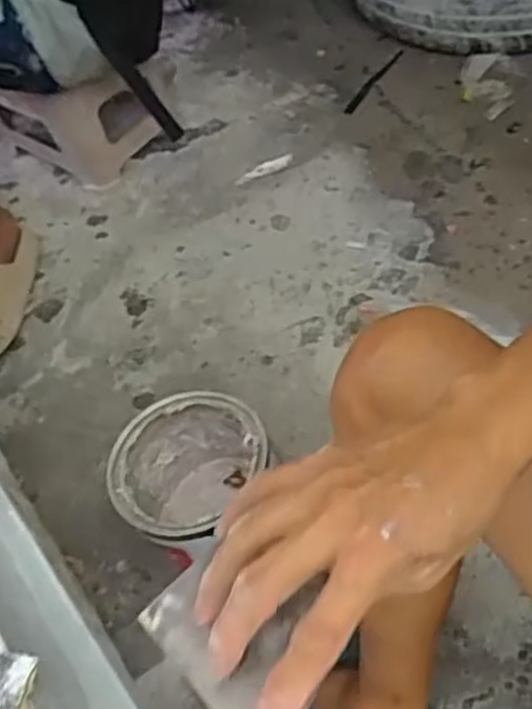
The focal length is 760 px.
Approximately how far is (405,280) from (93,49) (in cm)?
52.7

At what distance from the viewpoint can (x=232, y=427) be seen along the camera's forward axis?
0.880 meters

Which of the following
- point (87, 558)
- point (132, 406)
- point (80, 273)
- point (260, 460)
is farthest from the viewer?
point (80, 273)

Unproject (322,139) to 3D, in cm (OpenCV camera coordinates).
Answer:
(10.0, -36.3, 131.1)

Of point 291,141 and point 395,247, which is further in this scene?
point 291,141

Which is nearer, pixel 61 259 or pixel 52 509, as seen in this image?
pixel 52 509

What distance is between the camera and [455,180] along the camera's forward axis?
3.924 ft

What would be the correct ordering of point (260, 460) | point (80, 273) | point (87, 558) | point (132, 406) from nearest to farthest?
point (260, 460)
point (87, 558)
point (132, 406)
point (80, 273)

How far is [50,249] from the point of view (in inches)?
49.62

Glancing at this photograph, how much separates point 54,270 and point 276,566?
1.010 metres

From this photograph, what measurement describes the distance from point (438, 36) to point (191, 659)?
126.8cm

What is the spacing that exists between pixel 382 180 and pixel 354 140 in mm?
102

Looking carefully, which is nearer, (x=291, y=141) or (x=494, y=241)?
(x=494, y=241)

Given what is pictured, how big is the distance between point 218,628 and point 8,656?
0.254 meters

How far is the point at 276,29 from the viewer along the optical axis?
1.499m

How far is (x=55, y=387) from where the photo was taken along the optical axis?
1119 millimetres

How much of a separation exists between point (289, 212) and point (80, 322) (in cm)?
35.9

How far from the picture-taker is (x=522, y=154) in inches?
47.36

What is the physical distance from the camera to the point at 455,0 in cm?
128.5

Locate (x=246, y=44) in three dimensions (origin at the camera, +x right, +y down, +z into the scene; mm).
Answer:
(-30, -586, 1496)

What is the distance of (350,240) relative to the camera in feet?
3.794

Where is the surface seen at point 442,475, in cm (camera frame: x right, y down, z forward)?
(7.6, 5.2, 31.7)

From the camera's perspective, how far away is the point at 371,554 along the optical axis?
0.300 metres
